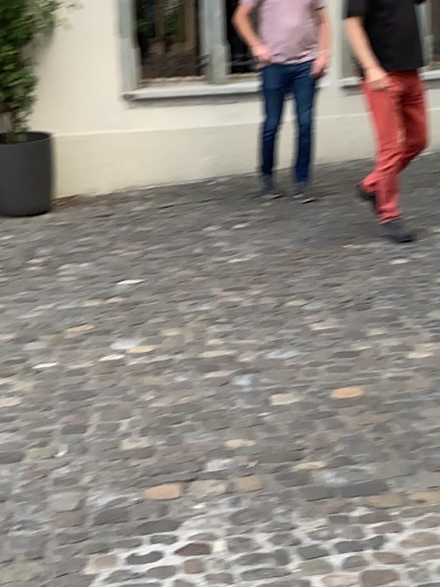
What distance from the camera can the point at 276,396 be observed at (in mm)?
4004

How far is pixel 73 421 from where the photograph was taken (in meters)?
3.90

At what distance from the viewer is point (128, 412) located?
3958mm

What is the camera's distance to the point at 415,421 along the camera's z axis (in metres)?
3.69

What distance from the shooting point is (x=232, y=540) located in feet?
9.79

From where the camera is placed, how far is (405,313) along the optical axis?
4.82m

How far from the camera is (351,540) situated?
2934 millimetres
